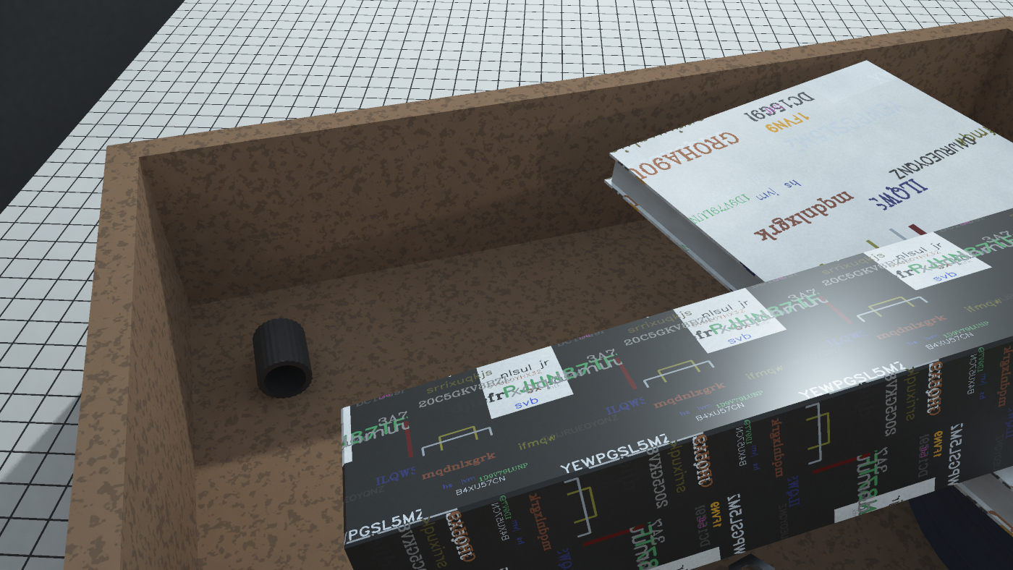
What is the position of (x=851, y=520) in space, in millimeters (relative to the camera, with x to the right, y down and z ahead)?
(111, 76, 262)

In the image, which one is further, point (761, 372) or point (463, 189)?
point (463, 189)

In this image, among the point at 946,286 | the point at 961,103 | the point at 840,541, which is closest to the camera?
the point at 946,286

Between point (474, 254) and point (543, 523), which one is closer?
point (543, 523)

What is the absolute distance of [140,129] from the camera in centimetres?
44.6

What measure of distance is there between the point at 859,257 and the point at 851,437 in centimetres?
5.7

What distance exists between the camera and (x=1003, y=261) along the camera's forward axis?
0.655 ft

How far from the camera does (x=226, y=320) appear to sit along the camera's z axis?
0.329m

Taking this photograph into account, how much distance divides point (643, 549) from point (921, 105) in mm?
228

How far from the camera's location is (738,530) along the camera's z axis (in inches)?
7.29

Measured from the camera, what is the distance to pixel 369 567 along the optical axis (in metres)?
0.169

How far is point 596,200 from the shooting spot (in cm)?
36.5

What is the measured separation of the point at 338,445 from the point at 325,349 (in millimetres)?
48

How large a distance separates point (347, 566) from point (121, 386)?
3.47 inches

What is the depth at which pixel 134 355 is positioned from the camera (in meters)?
0.221

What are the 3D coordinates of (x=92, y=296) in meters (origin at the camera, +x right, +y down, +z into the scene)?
(-0.118, 0.003, 0.232)

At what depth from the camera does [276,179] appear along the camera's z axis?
1.016 feet
